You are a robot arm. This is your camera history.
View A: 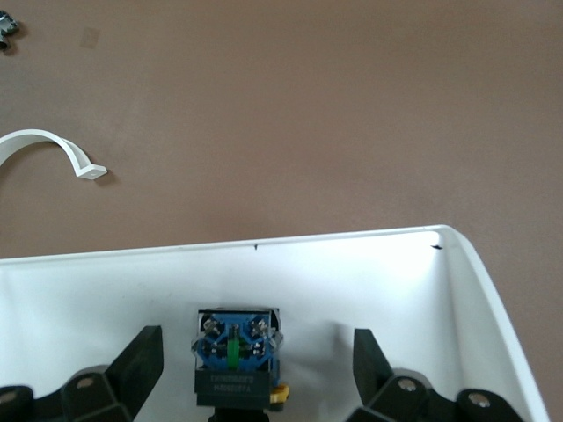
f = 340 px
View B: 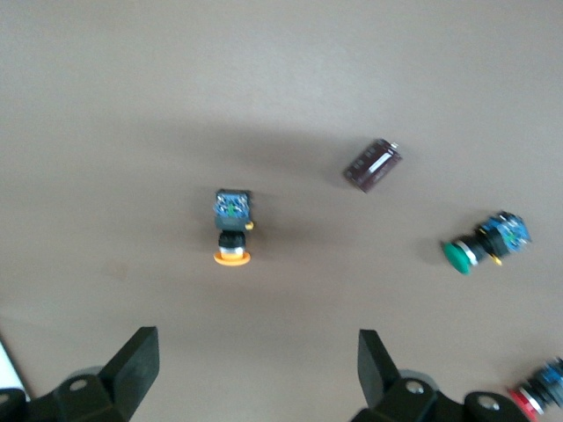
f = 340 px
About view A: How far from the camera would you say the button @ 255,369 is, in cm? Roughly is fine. Around 15 centimetres.
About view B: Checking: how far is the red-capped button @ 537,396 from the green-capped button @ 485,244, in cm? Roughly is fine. Around 22 centimetres.
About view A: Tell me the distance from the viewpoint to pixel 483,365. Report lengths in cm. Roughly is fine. Around 15 centimetres.
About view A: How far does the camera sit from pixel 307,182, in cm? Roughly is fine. Around 40 centimetres.
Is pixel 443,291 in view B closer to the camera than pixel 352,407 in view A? No.
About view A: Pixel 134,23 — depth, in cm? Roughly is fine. Around 46 centimetres.
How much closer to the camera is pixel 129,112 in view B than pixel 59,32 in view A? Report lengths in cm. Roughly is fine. 12 centimetres.
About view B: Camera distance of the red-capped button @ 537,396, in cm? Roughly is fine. Around 42 centimetres.
